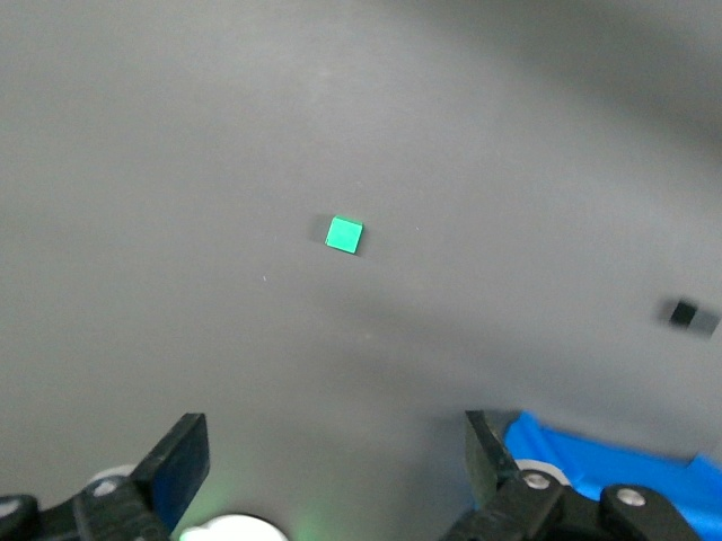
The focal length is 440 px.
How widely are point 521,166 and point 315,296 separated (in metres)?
0.31

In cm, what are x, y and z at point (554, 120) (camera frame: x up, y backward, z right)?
(18.9, -52.9, 23.1)

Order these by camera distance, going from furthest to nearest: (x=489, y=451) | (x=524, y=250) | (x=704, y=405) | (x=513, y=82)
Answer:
(x=704, y=405) → (x=524, y=250) → (x=513, y=82) → (x=489, y=451)

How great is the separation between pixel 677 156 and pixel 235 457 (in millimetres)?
728

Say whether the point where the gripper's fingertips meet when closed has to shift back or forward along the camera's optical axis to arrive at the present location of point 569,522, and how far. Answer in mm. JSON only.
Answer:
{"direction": "back", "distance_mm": 65}

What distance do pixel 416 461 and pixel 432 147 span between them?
45.0 centimetres

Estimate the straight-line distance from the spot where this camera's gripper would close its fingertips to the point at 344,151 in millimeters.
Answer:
437

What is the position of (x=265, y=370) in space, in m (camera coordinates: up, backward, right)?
(-0.135, -0.619, -0.140)

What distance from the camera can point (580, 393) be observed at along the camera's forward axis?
0.62 metres

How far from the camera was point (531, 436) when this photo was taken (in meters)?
0.57

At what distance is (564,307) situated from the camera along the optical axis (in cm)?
58.7

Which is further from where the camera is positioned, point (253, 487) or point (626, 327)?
point (253, 487)

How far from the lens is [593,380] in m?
0.61

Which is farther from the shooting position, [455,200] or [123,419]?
[123,419]

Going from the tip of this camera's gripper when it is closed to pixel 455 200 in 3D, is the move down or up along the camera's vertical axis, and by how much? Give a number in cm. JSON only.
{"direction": "up", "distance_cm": 15.8}

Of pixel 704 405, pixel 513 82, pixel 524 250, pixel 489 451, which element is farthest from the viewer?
pixel 704 405

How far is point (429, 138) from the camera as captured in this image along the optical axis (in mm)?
538

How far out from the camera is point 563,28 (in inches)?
19.82

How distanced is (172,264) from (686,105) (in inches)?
26.58

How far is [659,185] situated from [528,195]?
6.46 inches

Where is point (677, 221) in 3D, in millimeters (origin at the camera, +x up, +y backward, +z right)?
(69, -556, 402)

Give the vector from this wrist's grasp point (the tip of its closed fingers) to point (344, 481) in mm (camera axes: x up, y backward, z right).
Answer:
(-252, -497, -20)

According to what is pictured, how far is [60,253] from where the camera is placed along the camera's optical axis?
1.909 feet

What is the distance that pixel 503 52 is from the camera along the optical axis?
51.1 cm

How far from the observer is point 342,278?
0.58m

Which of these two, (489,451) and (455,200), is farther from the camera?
(455,200)

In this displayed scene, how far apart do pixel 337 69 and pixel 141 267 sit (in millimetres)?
363
